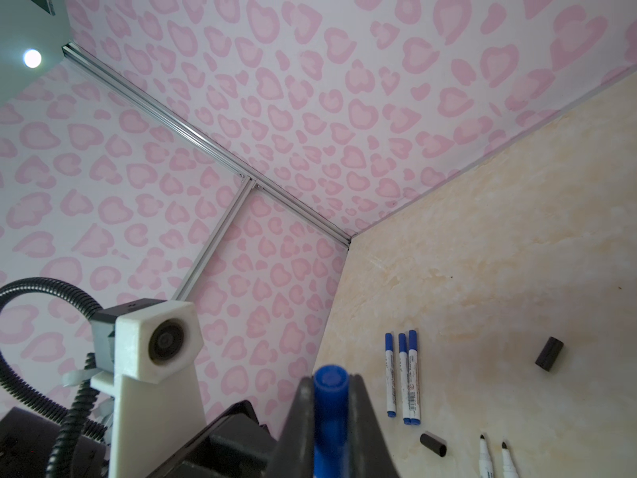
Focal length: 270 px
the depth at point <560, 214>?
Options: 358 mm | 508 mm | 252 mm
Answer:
358 mm
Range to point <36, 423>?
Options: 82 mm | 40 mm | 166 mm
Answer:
166 mm
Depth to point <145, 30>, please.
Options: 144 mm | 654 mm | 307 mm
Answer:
654 mm
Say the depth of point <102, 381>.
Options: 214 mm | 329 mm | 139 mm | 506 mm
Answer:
139 mm
